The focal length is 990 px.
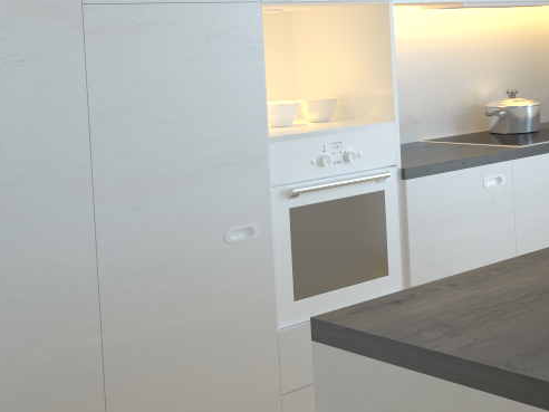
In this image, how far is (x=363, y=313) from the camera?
67.6 inches

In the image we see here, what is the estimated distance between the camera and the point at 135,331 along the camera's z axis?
9.55 ft

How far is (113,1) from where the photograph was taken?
2755 millimetres

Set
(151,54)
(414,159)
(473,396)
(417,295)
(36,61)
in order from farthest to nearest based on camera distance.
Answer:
(414,159)
(151,54)
(36,61)
(417,295)
(473,396)

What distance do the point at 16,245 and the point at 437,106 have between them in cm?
232

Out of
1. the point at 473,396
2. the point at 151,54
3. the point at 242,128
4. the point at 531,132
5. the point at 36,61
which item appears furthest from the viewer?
the point at 531,132

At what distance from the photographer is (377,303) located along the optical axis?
1772mm

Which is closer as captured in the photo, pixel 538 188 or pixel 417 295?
pixel 417 295

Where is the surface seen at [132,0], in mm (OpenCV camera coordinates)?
(-403, -578, 2789)

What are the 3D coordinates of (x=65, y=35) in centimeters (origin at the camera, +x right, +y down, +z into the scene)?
(-56, -46, 268)

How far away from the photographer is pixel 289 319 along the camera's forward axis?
3275 millimetres

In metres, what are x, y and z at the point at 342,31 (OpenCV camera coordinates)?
(0.25, -0.65, 3.64)

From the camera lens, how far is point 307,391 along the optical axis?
10.9 feet

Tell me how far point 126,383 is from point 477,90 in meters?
2.39

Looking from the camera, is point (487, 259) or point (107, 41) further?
point (487, 259)

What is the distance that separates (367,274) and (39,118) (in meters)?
1.32

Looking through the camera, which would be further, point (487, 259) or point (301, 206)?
point (487, 259)

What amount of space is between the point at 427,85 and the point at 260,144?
150 cm

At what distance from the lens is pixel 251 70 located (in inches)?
121

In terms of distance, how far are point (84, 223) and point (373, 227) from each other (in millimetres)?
1100

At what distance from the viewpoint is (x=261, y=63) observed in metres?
3.08

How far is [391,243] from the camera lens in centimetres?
353

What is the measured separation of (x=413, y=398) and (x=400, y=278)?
80.4 inches
